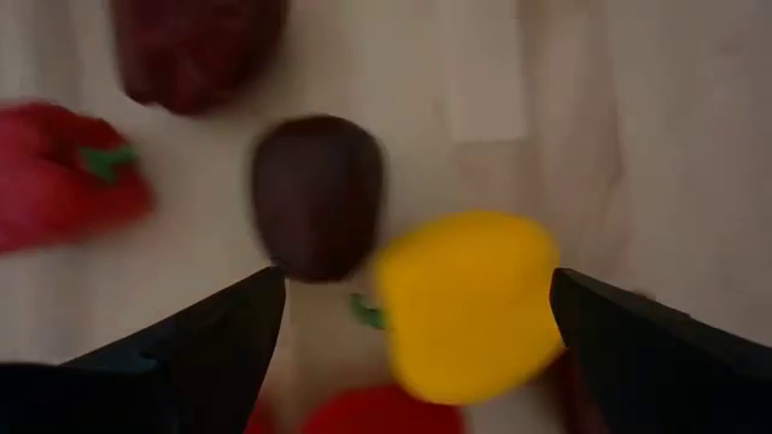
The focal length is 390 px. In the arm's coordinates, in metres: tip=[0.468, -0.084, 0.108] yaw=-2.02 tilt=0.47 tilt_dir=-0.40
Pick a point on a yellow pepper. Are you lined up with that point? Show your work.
Yellow pepper: pixel (465, 306)
Spot straight below the gripper: (418, 283)
Gap right in the picture ~ 0.018 m
Gap up in the picture ~ -0.009 m
Picture right, in the arm's axes = (cos(yaw), sin(yaw)) = (cos(-2.02), sin(-2.02)) = (-0.434, -0.901)
Picture up, in the arm's axes = (-sin(yaw), cos(yaw)) = (0.901, -0.434)
Move = gap right * picture right + gap up * picture up = 0.018 * (-0.434, -0.901) + (-0.009) * (0.901, -0.434) = (-0.016, -0.012) m
New position = tip + move = (0.468, -0.084) + (-0.016, -0.012) = (0.452, -0.096) m
Length of the move = sqrt((-0.016)**2 + (-0.012)**2) = 0.02000 m
Lined up (within 0.02 m)? 0.02000 >= 0.02, so no
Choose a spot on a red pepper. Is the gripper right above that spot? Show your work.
Red pepper: pixel (66, 175)
Spot straight below the gripper: (418, 283)
Gap right in the picture ~ -0.157 m
Gap up in the picture ~ 0.047 m
Picture right, in the arm's axes = (cos(yaw), sin(yaw)) = (cos(-2.02), sin(-2.02)) = (-0.434, -0.901)
Picture up, in the arm's axes = (-sin(yaw), cos(yaw)) = (0.901, -0.434)
Move = gap right * picture right + gap up * picture up = -0.157 * (-0.434, -0.901) + 0.047 * (0.901, -0.434) = (0.110, 0.121) m
New position = tip + move = (0.468, -0.084) + (0.110, 0.121) = (0.578, 0.037) m
Length of the move = sqrt(0.110**2 + 0.121**2) = 0.164 m
Lined up (within 0.02 m)? 0.164 >= 0.02, so no
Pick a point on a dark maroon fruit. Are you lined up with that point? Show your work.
Dark maroon fruit: pixel (316, 192)
Spot straight below the gripper: (418, 283)
Gap right in the picture ~ -0.043 m
Gap up in the picture ~ 0.038 m
Picture right, in the arm's axes = (cos(yaw), sin(yaw)) = (cos(-2.02), sin(-2.02)) = (-0.434, -0.901)
Picture up, in the arm's axes = (-sin(yaw), cos(yaw)) = (0.901, -0.434)
Move = gap right * picture right + gap up * picture up = -0.043 * (-0.434, -0.901) + 0.038 * (0.901, -0.434) = (0.053, 0.022) m
New position = tip + move = (0.468, -0.084) + (0.053, 0.022) = (0.521, -0.062) m
Length of the move = sqrt(0.053**2 + 0.022**2) = 0.057 m
Lined up (within 0.02 m)? 0.057 >= 0.02, so no
